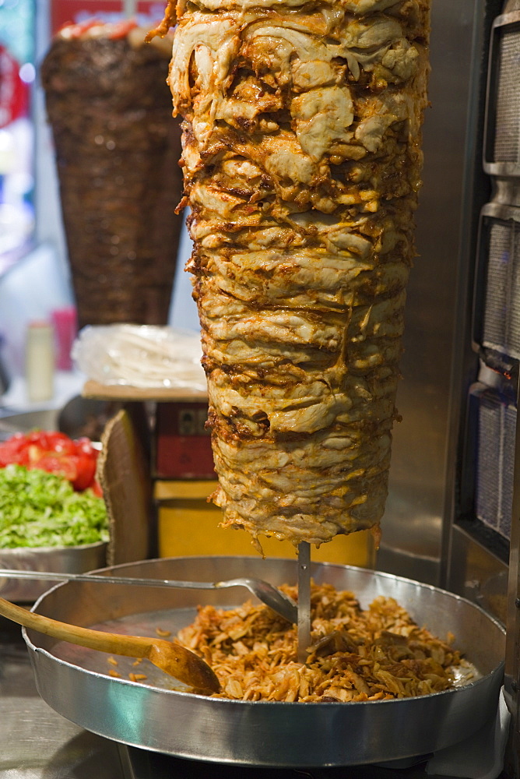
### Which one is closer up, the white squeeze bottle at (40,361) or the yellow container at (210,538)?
the yellow container

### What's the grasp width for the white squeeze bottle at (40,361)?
approx. 0.06 meters

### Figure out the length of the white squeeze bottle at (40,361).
approx. 0.17 meters

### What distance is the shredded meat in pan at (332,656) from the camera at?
approx. 1.31 meters

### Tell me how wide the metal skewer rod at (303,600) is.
approx. 0.01 meters

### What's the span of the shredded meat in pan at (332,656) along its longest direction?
approx. 0.28 meters

